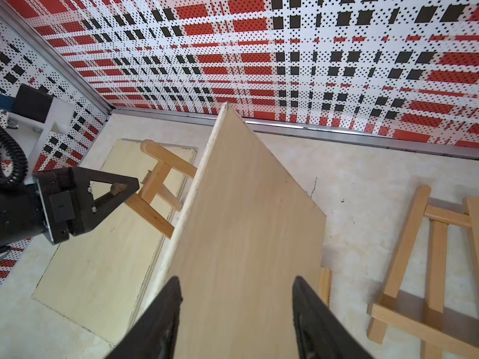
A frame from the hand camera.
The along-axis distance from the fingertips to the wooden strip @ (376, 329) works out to 13.0 centimetres.
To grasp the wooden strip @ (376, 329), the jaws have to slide right.
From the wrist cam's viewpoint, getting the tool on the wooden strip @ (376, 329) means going down.
